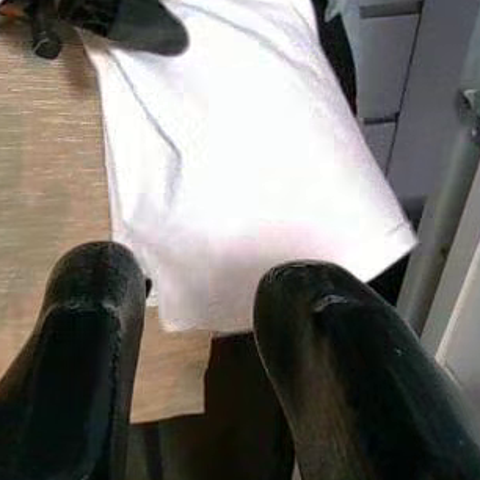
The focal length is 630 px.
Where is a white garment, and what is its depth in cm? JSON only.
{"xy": [243, 171], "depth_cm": 35.0}
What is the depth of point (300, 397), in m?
0.08
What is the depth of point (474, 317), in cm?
39.8
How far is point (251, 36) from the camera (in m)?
0.34
